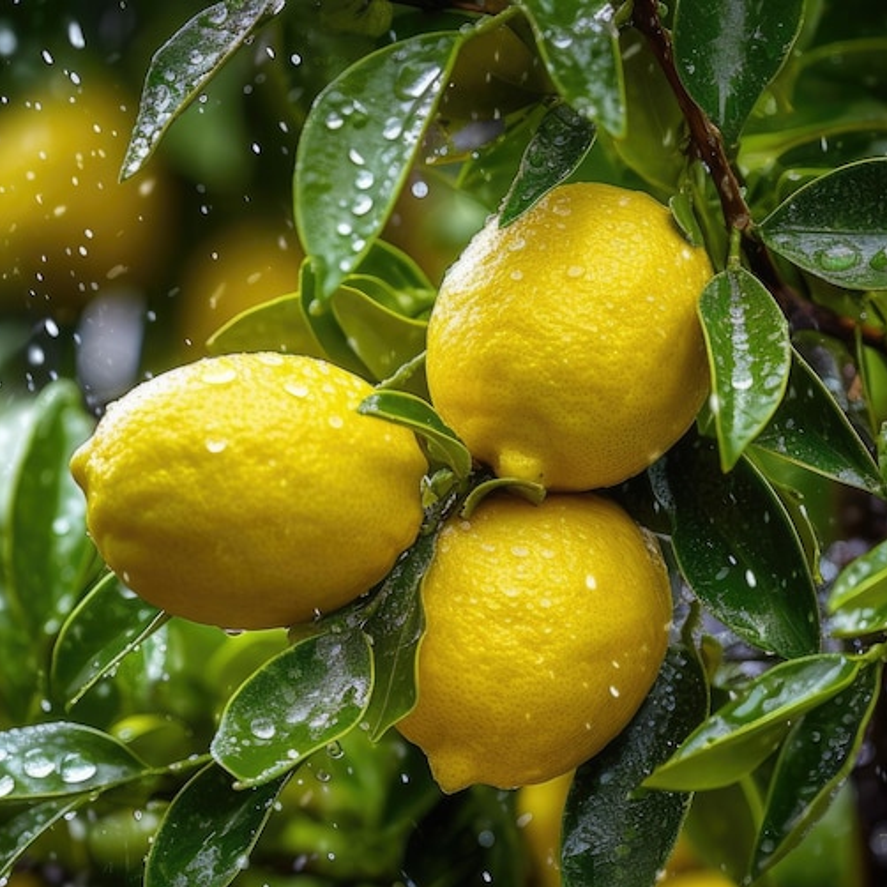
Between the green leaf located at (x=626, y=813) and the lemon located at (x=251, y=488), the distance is 13.9 centimeters.
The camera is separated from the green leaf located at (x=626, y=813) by 52.2 centimeters.
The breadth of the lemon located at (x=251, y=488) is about 6.4 centimeters.
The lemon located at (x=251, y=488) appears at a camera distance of 46.1 centimeters.
